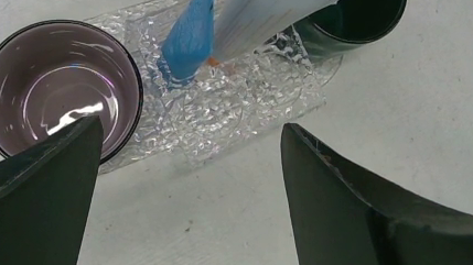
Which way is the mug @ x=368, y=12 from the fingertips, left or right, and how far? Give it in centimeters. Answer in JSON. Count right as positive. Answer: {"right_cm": 13.0}
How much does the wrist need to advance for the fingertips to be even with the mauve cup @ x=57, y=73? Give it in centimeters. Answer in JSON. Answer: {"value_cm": 12.1}
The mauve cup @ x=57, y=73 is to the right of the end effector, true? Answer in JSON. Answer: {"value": false}
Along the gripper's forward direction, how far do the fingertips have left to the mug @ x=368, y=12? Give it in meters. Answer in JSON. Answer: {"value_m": 0.174}
